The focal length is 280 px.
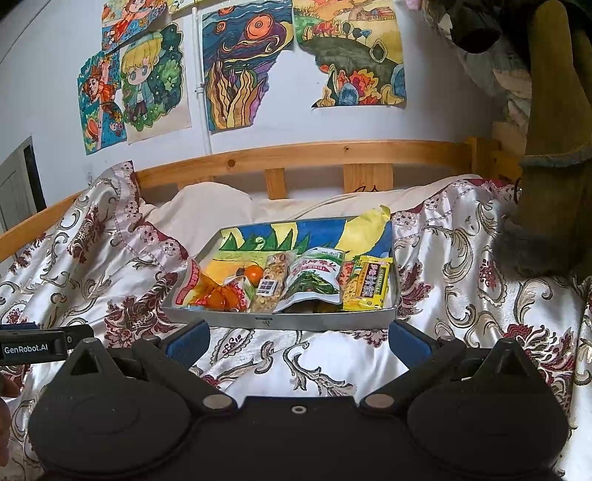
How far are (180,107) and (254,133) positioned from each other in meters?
0.246

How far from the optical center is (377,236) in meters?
0.478

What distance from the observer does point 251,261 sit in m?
0.524

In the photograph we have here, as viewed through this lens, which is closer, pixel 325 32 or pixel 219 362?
pixel 219 362

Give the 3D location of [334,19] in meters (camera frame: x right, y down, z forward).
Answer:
(0.088, -0.593, 0.501)

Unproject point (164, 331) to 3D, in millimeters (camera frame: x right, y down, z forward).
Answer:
(-213, 120, 389)

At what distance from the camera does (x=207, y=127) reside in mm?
684

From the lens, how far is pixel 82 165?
79.3cm

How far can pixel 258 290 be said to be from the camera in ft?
1.296

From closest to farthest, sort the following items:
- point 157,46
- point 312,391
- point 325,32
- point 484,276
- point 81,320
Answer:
point 312,391, point 484,276, point 81,320, point 325,32, point 157,46

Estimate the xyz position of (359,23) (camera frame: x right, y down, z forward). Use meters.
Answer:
(0.151, -0.579, 0.495)

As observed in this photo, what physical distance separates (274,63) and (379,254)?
1.793 ft

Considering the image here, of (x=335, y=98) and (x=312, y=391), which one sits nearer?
(x=312, y=391)

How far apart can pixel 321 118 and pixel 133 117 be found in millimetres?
594

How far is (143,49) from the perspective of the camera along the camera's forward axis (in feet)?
1.893

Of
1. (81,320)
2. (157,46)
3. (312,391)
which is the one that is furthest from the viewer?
(157,46)

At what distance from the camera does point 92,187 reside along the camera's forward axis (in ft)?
1.803

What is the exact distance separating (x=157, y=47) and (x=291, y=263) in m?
0.772

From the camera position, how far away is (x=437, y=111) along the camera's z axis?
568mm

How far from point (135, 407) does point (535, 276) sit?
40.6 cm

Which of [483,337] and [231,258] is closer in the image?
[483,337]

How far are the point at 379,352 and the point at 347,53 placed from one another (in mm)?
661

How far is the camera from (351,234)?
1.697 ft
